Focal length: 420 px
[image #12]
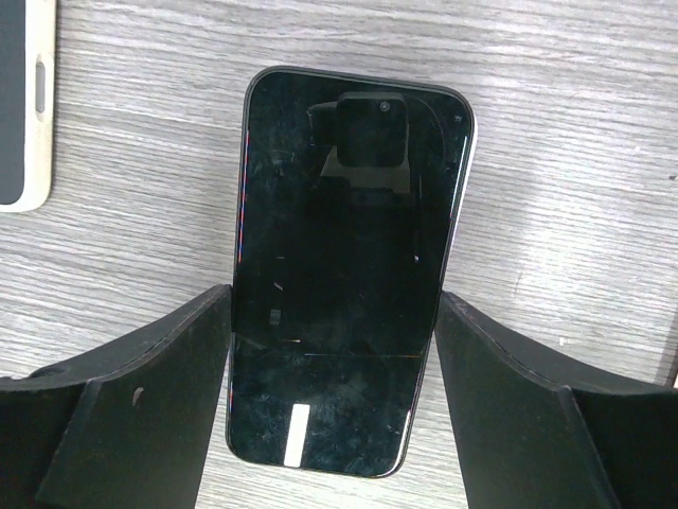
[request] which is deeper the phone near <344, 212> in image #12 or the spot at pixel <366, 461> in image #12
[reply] the spot at pixel <366, 461> in image #12
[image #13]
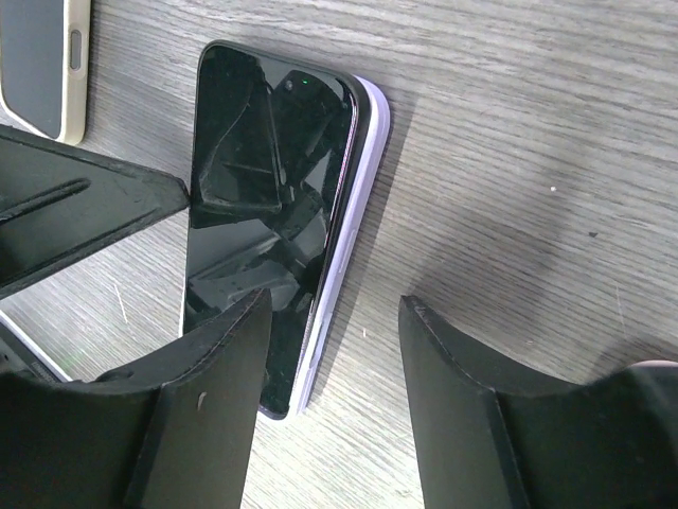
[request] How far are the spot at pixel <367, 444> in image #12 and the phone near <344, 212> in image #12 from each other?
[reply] about 0.090 meters
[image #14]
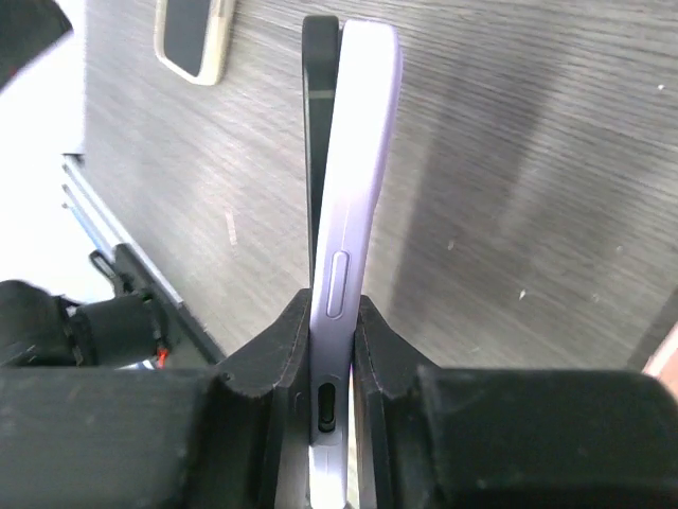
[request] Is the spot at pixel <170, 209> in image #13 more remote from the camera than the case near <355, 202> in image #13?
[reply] yep
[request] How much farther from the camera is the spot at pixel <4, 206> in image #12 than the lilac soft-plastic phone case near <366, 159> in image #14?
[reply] 0.090 meters
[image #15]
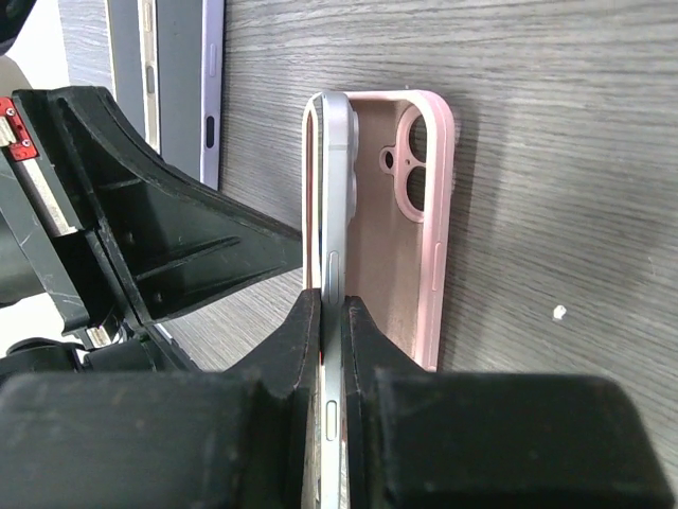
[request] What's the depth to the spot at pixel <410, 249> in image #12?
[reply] about 0.138 meters
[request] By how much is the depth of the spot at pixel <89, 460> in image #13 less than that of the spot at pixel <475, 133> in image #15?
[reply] 0.091 meters
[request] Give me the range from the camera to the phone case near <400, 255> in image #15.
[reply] about 0.168 meters
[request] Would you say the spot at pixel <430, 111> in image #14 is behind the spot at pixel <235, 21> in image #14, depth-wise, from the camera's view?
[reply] nope
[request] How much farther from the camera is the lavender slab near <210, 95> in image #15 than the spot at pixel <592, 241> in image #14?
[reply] 0.104 meters
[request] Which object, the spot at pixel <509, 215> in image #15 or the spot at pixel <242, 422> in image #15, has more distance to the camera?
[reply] the spot at pixel <509, 215> in image #15
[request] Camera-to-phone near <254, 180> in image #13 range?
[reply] about 0.153 meters
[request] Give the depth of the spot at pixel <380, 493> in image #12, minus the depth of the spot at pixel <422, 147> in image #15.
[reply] 0.042 meters
